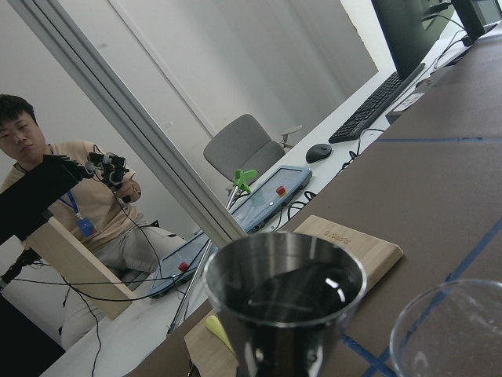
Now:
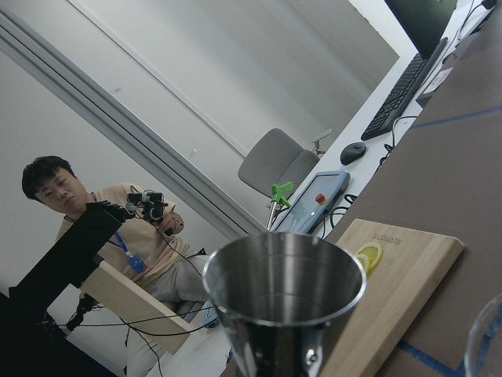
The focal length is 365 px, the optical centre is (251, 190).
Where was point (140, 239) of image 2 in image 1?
[94, 202]
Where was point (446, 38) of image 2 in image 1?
[424, 64]
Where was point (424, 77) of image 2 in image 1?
[397, 95]
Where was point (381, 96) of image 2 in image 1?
[354, 104]
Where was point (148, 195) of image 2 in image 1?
[110, 157]
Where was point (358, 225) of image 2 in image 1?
[313, 221]
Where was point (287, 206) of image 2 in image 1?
[247, 192]
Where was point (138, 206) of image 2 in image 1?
[98, 167]
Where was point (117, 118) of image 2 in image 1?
[99, 77]
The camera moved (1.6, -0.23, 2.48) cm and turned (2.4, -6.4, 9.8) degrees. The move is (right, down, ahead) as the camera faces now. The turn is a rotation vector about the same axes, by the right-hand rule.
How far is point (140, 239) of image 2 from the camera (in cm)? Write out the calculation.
Match in image 1: (94, 202)
Lens distortion: small
Corrected for the turn = (94, 202) rotated by (-2.4, 6.4, -9.8) degrees = (145, 239)
Disparity in x = 145 - 140 = 5 px, too small to triangulate
Depth by eye: about 170.1 cm
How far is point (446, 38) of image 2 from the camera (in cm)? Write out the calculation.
Match in image 1: (424, 64)
Lens distortion: small
Corrected for the turn = (424, 64) rotated by (-2.4, 6.4, -9.8) degrees = (449, 42)
Disparity in y = 42 - 38 = 4 px, too small to triangulate
Depth by eye: about 124.8 cm
